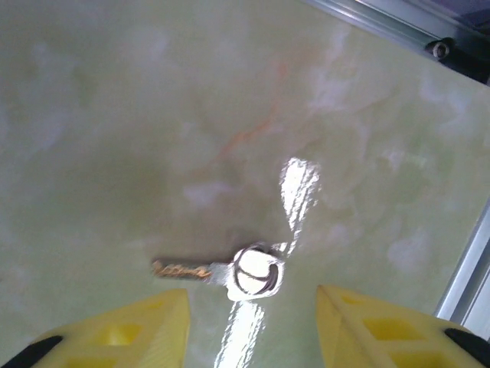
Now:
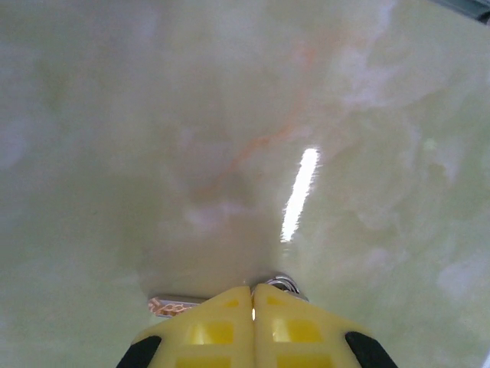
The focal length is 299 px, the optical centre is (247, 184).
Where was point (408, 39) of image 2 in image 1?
[357, 60]
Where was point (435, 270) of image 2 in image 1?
[385, 244]
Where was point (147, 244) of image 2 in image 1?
[152, 215]
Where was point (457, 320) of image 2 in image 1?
[404, 288]
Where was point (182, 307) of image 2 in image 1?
[179, 269]
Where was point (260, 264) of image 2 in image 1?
[243, 234]
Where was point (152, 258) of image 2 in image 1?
[156, 227]
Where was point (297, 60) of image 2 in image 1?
[273, 74]
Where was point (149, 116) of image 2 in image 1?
[158, 113]
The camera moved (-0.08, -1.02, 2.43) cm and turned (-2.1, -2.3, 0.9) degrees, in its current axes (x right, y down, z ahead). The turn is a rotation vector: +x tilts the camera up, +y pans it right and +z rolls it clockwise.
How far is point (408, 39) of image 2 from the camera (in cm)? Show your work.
Same point in image 1: (357, 60)
Lens distortion: small
With the camera's turn undone = (357, 60) rotated by (2.1, 2.3, -0.9) degrees = (371, 43)
Parallax in x = 371 − 408 = -37 px
Pixels from centre = 371 − 247 = 124 px
Depth = (focal length × move right − pixels from centre × move ahead) / parallax = (299 × (-0.08) − 124 × 2.43) / (-37) = (-23.92 − 301.32) / (-37) = -325.24 / (-37) = 8.8 cm
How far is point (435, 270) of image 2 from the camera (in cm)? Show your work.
Same point in image 1: (385, 244)
Lens distortion: small
With the camera's turn undone = (385, 244) rotated by (2.1, 2.3, -0.9) degrees = (400, 231)
Parallax in y = 231 − 270 = -39 px
Pixels from centre = 231 − 184 = 47 px
Depth = (focal length × move down − pixels from centre × move ahead) / parallax = (299 × (-1.02) − 47 × 2.43) / (-39) = (-304.98 − 114.21) / (-39) = -419.19 / (-39) = 10.7 cm
